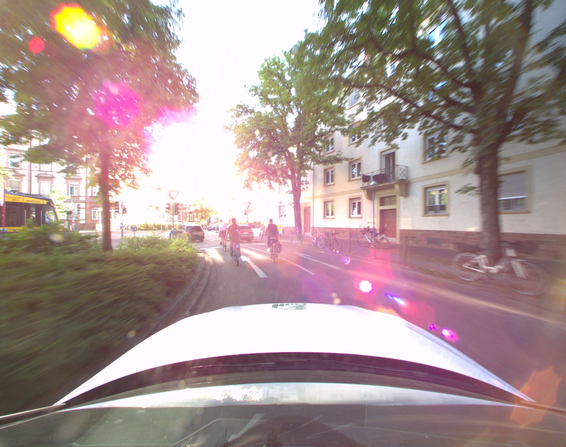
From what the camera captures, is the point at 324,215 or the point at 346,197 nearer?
the point at 346,197

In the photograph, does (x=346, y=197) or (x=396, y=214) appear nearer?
(x=396, y=214)

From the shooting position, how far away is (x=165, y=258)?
450 cm

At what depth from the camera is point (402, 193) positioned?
13.0 metres

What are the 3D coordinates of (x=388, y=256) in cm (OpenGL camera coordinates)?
(468, -142, -936)

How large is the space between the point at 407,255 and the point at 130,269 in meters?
9.92

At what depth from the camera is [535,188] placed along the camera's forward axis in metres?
7.82

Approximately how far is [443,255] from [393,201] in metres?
7.27

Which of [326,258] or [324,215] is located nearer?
[326,258]

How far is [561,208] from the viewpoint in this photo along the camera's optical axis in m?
7.17

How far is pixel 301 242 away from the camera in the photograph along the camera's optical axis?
14938 mm

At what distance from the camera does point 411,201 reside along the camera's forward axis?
12.9 meters

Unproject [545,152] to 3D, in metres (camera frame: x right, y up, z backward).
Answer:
(9.47, 2.53, -7.51)

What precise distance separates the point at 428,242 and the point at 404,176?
13.9 ft

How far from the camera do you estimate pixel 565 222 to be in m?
7.08

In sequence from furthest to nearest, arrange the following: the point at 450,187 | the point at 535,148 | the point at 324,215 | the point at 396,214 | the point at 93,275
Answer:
the point at 324,215 → the point at 396,214 → the point at 450,187 → the point at 535,148 → the point at 93,275

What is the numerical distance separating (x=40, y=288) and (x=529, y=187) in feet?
44.9

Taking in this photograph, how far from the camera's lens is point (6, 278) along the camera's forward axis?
2.75 metres

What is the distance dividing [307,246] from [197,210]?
43.7 m

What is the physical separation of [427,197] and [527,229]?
15.1 ft

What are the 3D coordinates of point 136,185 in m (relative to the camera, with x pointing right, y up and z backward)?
(-5.72, 1.47, -8.48)

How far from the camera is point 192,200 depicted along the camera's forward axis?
159ft

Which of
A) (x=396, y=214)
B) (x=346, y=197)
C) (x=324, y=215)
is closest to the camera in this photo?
(x=396, y=214)
